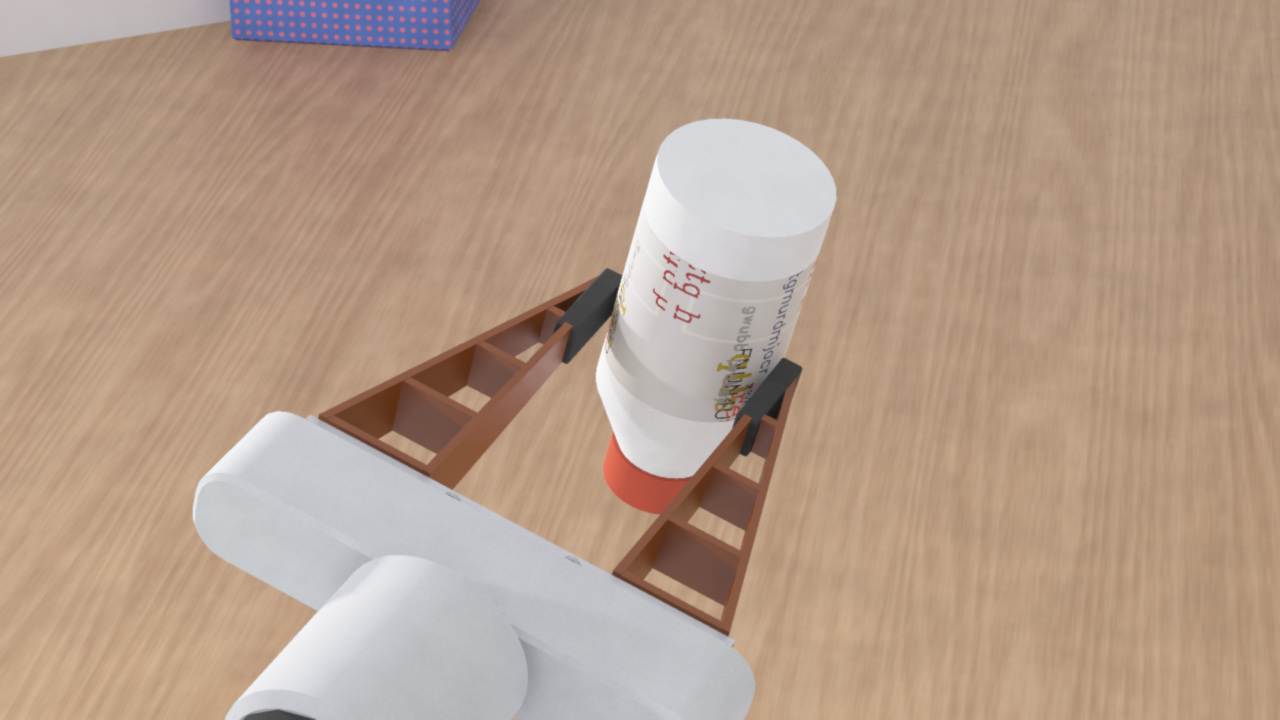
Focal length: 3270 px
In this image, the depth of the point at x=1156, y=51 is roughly 3.39 m.
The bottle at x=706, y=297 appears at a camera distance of 0.84 m.
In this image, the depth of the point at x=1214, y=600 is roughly 2.40 m.
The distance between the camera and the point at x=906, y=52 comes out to 3.39 m.
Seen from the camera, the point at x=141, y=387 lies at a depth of 2.72 m.
